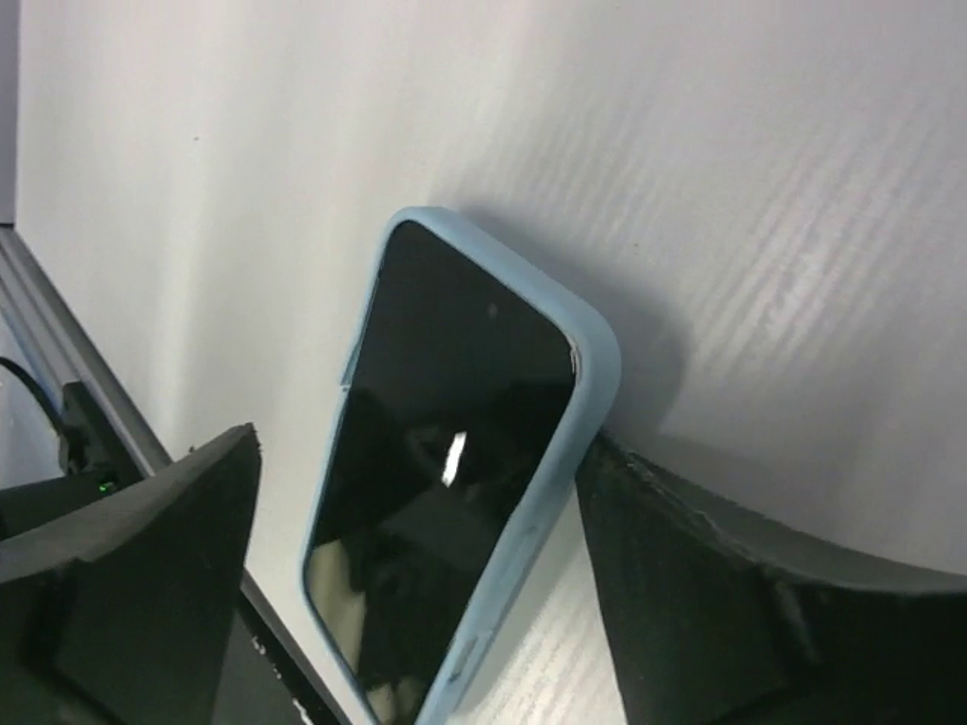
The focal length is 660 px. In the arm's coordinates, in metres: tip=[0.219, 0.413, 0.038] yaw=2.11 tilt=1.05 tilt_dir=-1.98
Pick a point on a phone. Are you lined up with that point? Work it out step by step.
Phone: at (481, 373)
Spot straight below the gripper: (452, 430)
Gap right in the picture ≈ 0.010 m
Gap up in the picture ≈ 0.014 m
Picture right, in the arm's axes = (cos(yaw), sin(yaw)) = (cos(2.11), sin(2.11)) = (-0.513, 0.858)
Picture up, in the arm's axes = (-sin(yaw), cos(yaw)) = (-0.858, -0.513)
Move = gap right × picture right + gap up × picture up = 0.010 × (-0.513, 0.858) + 0.014 × (-0.858, -0.513) = (-0.017, 0.001) m
New position = tip + move = (0.219, 0.413) + (-0.017, 0.001) = (0.202, 0.414) m
Distance to move = √((-0.017)² + 0.001²) = 0.017 m
Lined up (within 0.02 m)? 0.017 < 0.02, so yes
